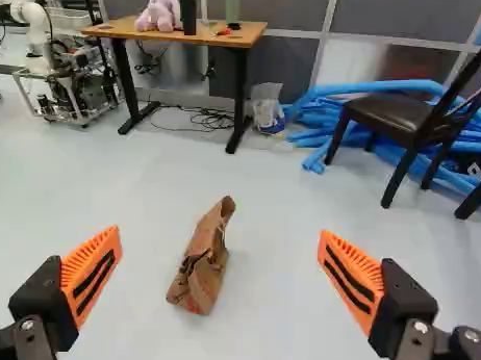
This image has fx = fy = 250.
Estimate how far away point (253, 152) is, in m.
1.76
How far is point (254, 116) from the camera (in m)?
1.96
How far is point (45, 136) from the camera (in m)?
1.90
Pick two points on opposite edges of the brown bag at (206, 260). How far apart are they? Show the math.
Actual span ≈ 44.5 cm
Edge pixels: (186, 308), (233, 201)
Span in pixels = sqrt((233 - 186)^2 + (308 - 201)^2) = 117 px
